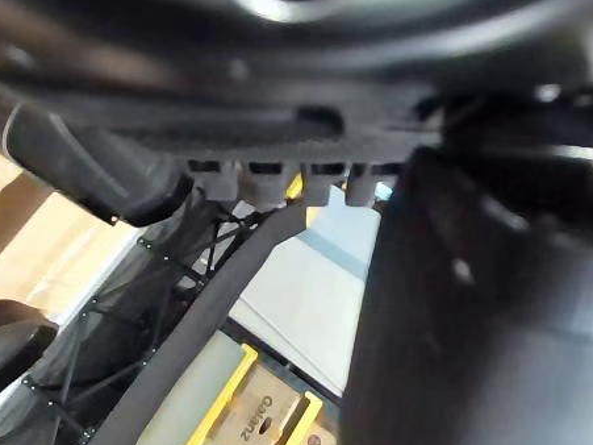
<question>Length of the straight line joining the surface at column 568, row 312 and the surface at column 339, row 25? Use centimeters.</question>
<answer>4.1</answer>
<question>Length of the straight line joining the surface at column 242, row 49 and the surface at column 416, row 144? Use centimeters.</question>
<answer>3.1</answer>
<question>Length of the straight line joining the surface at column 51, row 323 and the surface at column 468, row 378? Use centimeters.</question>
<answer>45.2</answer>
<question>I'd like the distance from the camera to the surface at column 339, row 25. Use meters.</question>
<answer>0.046</answer>
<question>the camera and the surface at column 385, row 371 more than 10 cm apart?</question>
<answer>no</answer>
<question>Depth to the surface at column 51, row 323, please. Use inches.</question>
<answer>15.8</answer>
